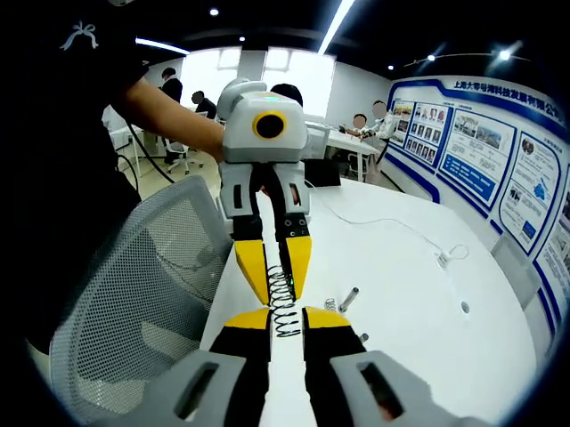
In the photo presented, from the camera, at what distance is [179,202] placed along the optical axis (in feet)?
0.918

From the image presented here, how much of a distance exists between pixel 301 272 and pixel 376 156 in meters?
2.643

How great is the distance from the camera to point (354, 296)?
0.858 feet

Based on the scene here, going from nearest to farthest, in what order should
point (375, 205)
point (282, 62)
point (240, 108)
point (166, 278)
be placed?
point (240, 108) → point (166, 278) → point (375, 205) → point (282, 62)

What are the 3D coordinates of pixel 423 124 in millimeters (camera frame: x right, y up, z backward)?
(2370, 1677, -2335)

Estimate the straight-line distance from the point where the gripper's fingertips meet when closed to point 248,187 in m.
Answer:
0.105

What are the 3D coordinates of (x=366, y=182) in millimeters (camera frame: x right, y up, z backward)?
(1179, 569, -2618)

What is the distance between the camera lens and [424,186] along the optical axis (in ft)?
8.059

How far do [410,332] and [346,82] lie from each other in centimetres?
488.6

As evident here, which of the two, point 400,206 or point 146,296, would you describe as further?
point 400,206

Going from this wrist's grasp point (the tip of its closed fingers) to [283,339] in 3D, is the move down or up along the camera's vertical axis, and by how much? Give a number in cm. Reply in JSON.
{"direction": "down", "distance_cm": 11.3}

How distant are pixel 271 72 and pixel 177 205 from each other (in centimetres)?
475.4

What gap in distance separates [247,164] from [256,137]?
3.2 centimetres

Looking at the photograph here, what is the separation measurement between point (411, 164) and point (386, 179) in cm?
91.5

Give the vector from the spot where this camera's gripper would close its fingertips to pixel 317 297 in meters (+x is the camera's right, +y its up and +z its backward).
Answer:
(0.048, -0.073, -0.182)

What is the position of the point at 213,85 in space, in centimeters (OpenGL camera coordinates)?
(-190.6, 344.0, -360.2)

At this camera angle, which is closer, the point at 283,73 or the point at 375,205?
the point at 375,205

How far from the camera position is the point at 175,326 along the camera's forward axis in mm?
230

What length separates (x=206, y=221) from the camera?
0.341 metres

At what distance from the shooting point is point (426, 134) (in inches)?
90.46

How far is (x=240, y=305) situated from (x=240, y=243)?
7.24 inches

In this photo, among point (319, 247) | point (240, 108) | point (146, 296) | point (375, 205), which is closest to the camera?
point (240, 108)

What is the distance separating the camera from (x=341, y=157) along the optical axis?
2.376 metres

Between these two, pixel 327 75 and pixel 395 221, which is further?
pixel 327 75

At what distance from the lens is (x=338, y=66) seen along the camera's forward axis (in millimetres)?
3230

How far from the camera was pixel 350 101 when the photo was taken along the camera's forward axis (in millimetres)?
3683

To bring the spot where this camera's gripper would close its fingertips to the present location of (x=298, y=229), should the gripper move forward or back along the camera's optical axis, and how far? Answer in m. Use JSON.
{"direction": "forward", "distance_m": 0.027}
